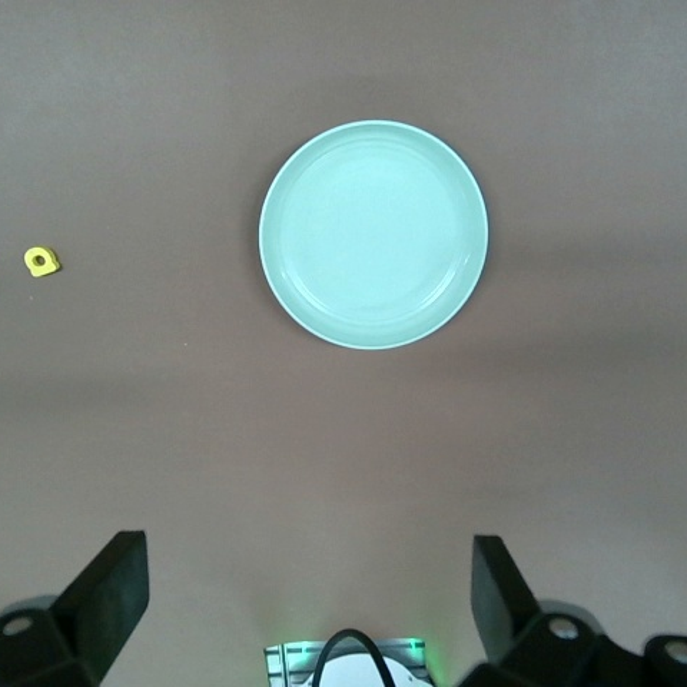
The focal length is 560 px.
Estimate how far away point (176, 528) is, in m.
0.61
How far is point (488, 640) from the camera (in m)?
0.13
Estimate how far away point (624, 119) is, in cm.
47.2
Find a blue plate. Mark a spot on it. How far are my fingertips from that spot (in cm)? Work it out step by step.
Where the fingertips would meet: at (314, 547), depth ≈ 16.4 cm
Blue plate: at (374, 222), depth ≈ 49.4 cm
Forward = object depth - fingertip depth = 49.4 - 16.4 = 33.0 cm
Right of the fingertips ≈ 3.1 cm
Down from the fingertips ≈ -17.0 cm
Distance = √(forward² + right² + down²) = √(33.0² + 3.1² + (-17.0)²) = 37.3 cm
